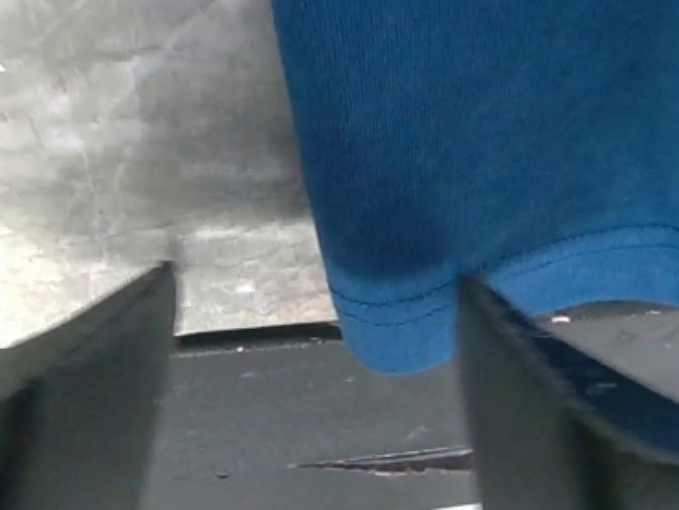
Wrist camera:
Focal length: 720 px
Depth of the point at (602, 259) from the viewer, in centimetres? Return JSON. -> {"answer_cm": 15.9}
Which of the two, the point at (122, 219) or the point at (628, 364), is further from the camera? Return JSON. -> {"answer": "point at (628, 364)"}
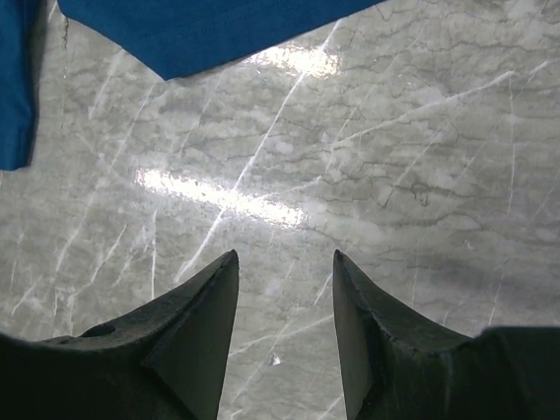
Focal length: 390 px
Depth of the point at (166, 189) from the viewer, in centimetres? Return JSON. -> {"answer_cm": 24.6}
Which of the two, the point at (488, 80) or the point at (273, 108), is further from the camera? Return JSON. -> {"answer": "point at (273, 108)"}
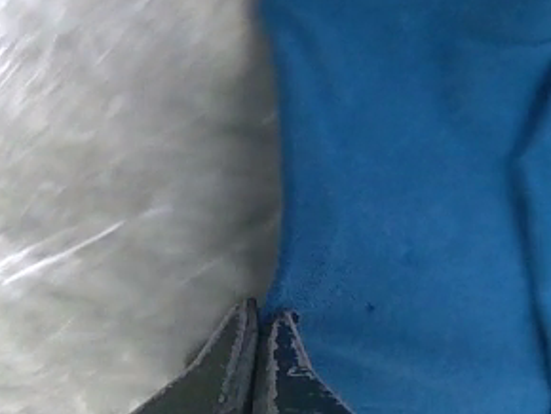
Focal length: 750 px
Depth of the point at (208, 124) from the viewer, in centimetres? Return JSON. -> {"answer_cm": 19.6}
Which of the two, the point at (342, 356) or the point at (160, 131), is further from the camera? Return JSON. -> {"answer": "point at (342, 356)"}
